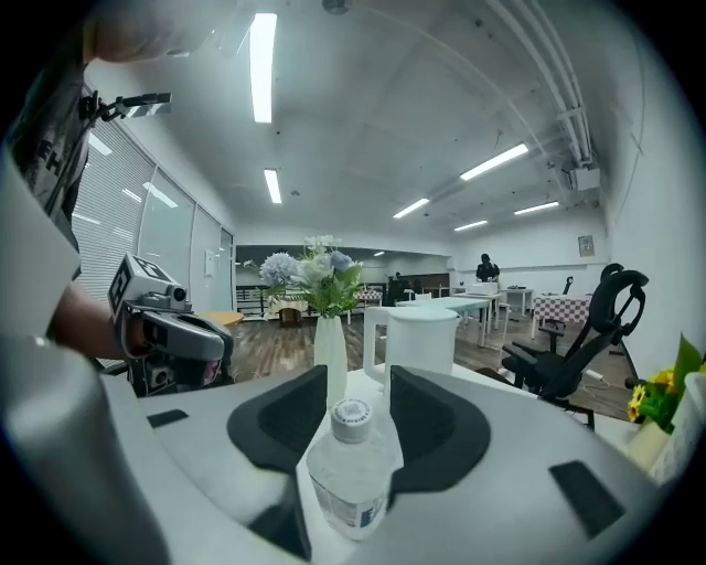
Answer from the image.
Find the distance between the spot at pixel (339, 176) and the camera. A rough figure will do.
about 12 ft
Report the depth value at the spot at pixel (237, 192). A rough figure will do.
about 12 ft
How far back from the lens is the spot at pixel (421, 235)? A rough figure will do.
about 20 ft
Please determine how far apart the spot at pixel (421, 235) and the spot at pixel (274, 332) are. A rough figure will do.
about 19 ft
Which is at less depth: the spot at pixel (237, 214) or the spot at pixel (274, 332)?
the spot at pixel (274, 332)
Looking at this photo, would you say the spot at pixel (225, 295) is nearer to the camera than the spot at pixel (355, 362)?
no
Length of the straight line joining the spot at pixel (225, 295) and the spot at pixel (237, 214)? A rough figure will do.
about 8 ft
